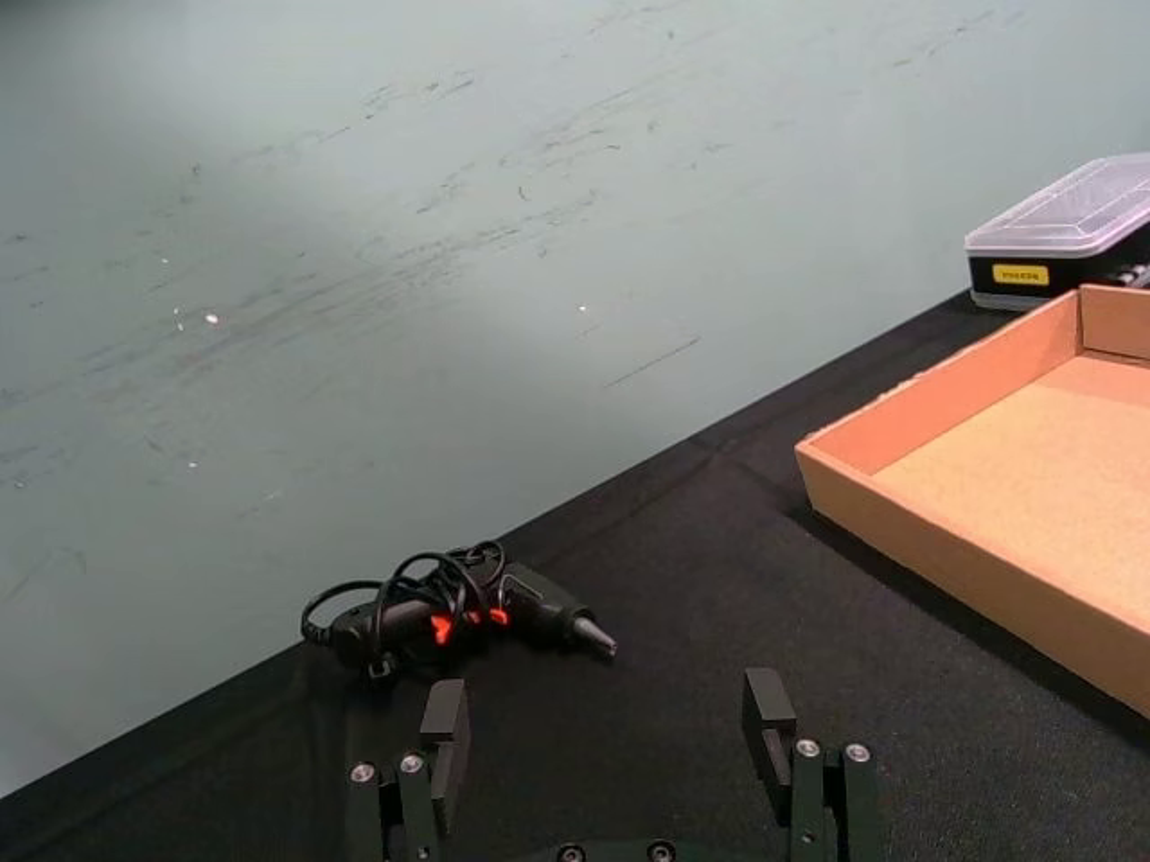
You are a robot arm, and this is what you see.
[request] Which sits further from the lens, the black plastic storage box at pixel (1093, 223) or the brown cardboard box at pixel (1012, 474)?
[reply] black plastic storage box
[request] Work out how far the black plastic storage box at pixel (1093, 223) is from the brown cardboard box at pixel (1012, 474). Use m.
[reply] 0.210
